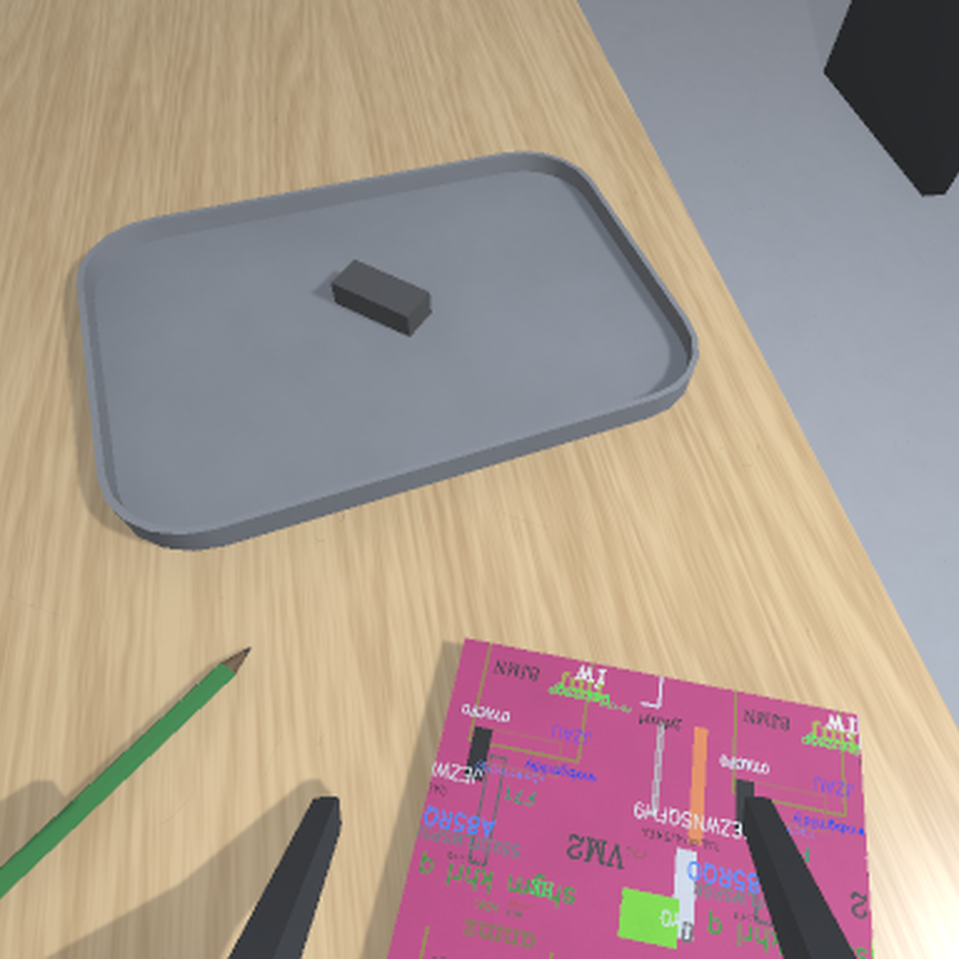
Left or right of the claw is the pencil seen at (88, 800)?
Left.
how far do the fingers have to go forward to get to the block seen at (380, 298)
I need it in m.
0.242 meters.
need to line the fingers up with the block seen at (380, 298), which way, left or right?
Left.
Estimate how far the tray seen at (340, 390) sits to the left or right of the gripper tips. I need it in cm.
9.2 centimeters left.
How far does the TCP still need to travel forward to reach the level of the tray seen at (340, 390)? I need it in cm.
21.4 centimeters.
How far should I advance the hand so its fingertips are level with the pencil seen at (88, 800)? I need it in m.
0.073 meters.
